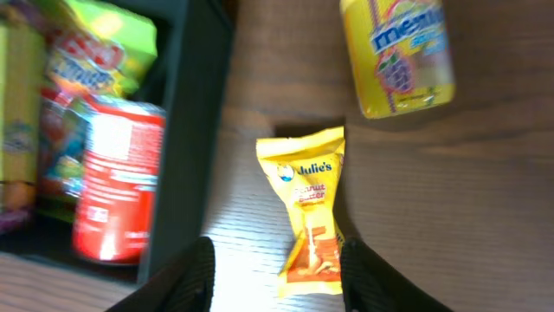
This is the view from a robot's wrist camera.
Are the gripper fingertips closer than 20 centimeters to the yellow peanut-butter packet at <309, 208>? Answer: yep
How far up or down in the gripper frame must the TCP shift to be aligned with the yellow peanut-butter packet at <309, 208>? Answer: 4.6 centimeters down
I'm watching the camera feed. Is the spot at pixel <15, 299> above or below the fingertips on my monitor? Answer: below
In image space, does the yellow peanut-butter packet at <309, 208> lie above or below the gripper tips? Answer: above
